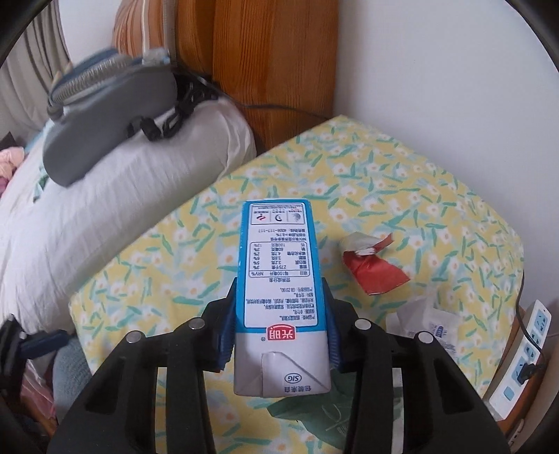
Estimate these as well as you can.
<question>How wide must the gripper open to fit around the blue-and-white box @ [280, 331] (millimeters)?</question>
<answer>Around 44 millimeters</answer>
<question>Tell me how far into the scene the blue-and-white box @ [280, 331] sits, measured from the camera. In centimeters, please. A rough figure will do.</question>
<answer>Around 9 centimeters</answer>
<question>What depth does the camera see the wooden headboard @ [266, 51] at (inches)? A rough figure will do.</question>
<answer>Around 8 inches</answer>
